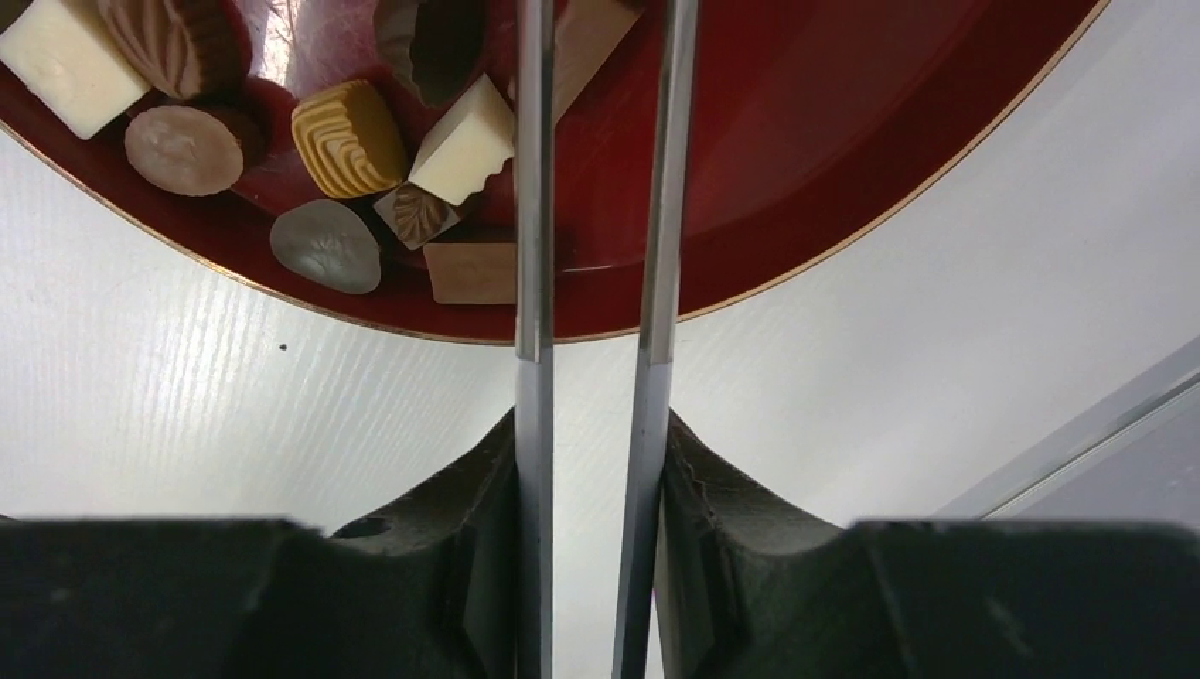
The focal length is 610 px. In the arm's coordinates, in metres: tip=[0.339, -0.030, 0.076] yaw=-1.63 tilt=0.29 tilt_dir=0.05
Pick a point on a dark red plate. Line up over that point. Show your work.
Dark red plate: pixel (856, 91)
Spot straight below the gripper: (596, 309)
Gap right in the image ≈ 0.070 m
Gap up in the image ≈ 0.060 m
Image right, in the arm's axes = (cos(yaw), sin(yaw)) = (cos(-1.63), sin(-1.63)) = (-0.059, -0.998)
Image up, in the arm's axes = (-sin(yaw), cos(yaw)) = (0.998, -0.059)
Move = gap right × image right + gap up × image up = 0.070 × (-0.059, -0.998) + 0.060 × (0.998, -0.059) = (0.056, -0.073) m
Goal = tip + move = (0.339, -0.030) + (0.056, -0.073) = (0.395, -0.103) m
Length of the move = √(0.056² + (-0.073)²) = 0.092 m
Lined up before moving (within 0.02 m)? 0.092 ≥ 0.02, so no
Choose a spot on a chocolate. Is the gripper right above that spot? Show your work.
Chocolate: pixel (193, 147)
Spot straight below the gripper: (596, 309)
Gap right in the image ≈ -0.111 m
Gap up in the image ≈ 0.048 m
Image right, in the arm's axes = (cos(yaw), sin(yaw)) = (cos(-1.63), sin(-1.63)) = (-0.059, -0.998)
Image up, in the arm's axes = (-sin(yaw), cos(yaw)) = (0.998, -0.059)
Move = gap right × image right + gap up × image up = -0.111 × (-0.059, -0.998) + 0.048 × (0.998, -0.059) = (0.054, 0.108) m
Goal = tip + move = (0.339, -0.030) + (0.054, 0.108) = (0.393, 0.078) m
Length of the move = √(0.054² + 0.108²) = 0.121 m
Lined up (within 0.02 m)? 0.121 ≥ 0.02, so no
